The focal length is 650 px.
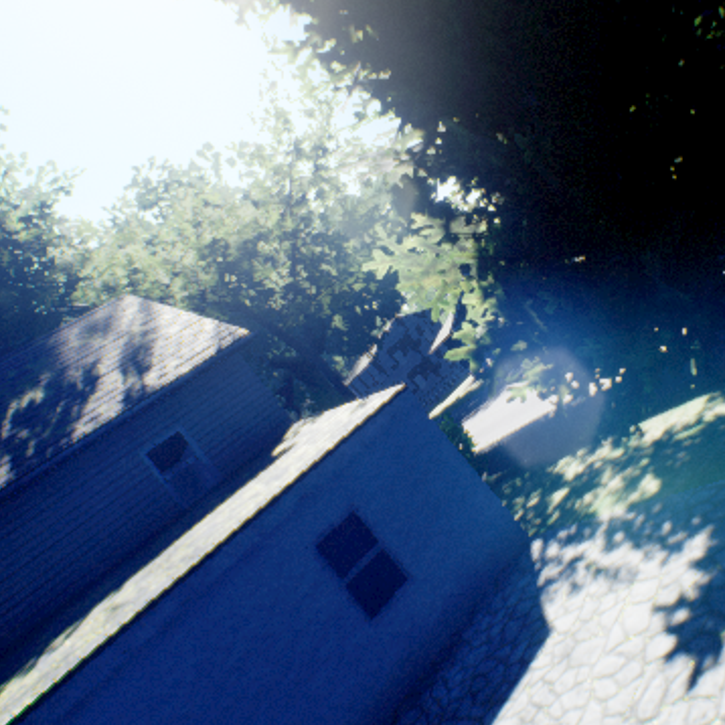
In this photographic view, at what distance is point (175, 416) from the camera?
611 inches

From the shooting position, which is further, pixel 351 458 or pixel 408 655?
pixel 351 458

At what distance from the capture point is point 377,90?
8.81m

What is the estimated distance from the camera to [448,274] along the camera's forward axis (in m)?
9.59

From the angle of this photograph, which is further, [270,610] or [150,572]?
[150,572]

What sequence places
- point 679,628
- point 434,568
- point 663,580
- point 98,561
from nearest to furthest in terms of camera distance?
1. point 679,628
2. point 663,580
3. point 434,568
4. point 98,561

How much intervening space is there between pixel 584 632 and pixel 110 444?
427 inches

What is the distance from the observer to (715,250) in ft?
22.5

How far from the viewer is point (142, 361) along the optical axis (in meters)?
16.8

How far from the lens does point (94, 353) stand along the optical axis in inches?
714

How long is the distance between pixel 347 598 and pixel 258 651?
141cm

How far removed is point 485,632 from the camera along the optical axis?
965cm

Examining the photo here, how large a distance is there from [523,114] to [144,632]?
8.87 meters

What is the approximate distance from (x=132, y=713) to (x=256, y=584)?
2.00m

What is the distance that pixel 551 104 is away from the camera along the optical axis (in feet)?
27.6

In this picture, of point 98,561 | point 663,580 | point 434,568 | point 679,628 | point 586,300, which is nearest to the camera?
point 679,628

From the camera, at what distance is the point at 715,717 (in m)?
4.92

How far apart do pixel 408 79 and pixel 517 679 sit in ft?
25.9

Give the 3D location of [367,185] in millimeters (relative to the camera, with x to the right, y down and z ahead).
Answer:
(275, -6647, 23641)

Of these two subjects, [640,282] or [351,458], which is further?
[351,458]

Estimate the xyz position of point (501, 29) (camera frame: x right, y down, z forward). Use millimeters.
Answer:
(1779, -4269, 7705)

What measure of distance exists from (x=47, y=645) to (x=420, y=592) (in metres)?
5.66

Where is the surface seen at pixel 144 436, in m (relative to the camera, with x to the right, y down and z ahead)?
(-4.61, 1.50, 15.15)
